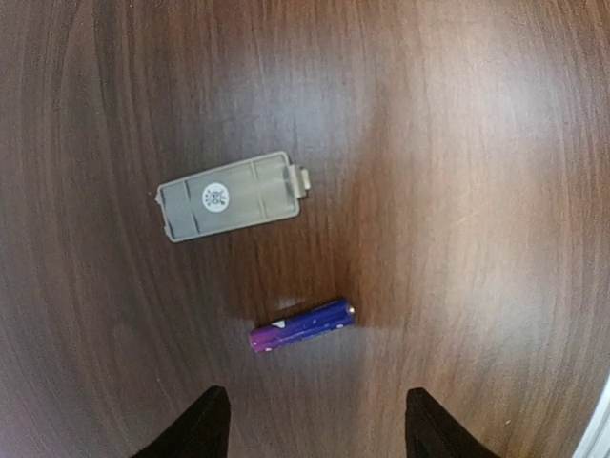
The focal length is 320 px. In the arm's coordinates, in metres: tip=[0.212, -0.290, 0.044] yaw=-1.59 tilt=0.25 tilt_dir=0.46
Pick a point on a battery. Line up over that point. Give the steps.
Battery: at (335, 315)
Going straight down, the gripper lands at: (327, 346)
Gap right in the picture: about 0.004 m
Gap up in the picture: about 0.019 m
Picture right, in the arm's axes = (cos(yaw), sin(yaw)) = (cos(-1.59), sin(-1.59)) = (-0.019, -1.000)
Picture up, in the arm's axes = (-sin(yaw), cos(yaw)) = (1.000, -0.019)
Move = gap right * picture right + gap up * picture up = 0.004 * (-0.019, -1.000) + 0.019 * (1.000, -0.019) = (0.019, -0.004) m
Target = tip + move = (0.212, -0.290) + (0.019, -0.004) = (0.231, -0.294) m
Length of the move = sqrt(0.019^2 + (-0.004)^2) = 0.019 m
Lined up already (within 0.02 m)? 0.019 < 0.02, so yes
